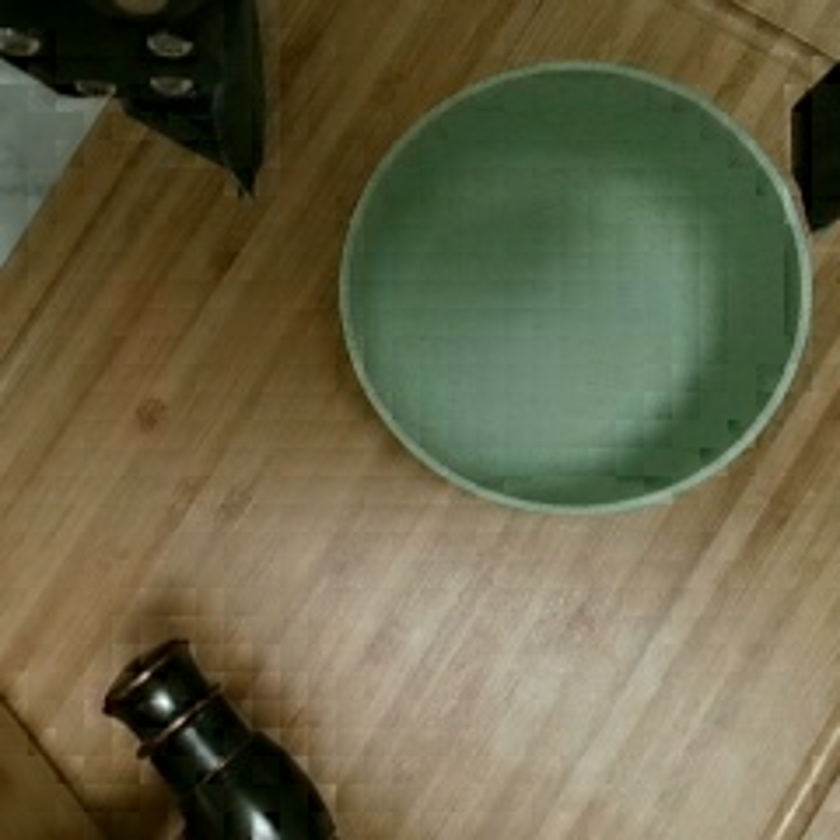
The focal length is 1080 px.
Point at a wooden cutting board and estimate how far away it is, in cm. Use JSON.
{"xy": [526, 673], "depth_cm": 30.7}
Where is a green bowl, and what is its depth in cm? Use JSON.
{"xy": [575, 271], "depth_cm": 31.7}
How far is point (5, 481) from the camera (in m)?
0.324
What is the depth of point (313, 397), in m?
0.322
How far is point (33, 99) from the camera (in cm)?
35.7
